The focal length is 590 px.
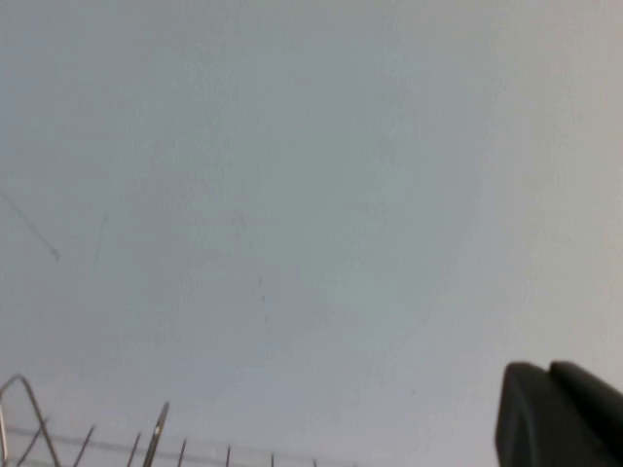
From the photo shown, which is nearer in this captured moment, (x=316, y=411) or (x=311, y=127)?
(x=311, y=127)

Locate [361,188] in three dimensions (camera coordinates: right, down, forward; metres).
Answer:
(0.049, -0.055, 0.551)

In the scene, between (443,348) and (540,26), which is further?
(443,348)

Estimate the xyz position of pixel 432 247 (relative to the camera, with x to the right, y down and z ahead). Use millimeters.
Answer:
(120, 1, 577)

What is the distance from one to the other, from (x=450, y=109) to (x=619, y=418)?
46.6 centimetres

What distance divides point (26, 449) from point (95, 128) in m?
0.323

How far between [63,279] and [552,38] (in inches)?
19.64

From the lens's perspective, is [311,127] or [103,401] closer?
[311,127]

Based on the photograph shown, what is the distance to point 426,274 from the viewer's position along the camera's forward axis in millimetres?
588

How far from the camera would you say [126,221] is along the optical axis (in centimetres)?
55.8

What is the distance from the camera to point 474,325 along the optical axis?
2.010ft

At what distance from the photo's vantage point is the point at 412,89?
0.518 metres

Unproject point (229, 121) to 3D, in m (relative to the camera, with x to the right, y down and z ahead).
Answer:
(-0.071, -0.111, 0.522)

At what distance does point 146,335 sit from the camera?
60.6cm

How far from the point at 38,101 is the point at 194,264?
0.197 meters

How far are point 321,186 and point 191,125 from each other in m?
0.129

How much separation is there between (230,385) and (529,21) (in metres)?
0.451

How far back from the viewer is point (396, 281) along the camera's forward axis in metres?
0.589

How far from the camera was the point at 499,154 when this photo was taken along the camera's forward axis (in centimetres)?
54.6

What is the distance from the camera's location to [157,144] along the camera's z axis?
52.9 centimetres

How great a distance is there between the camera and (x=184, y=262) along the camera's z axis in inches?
22.75
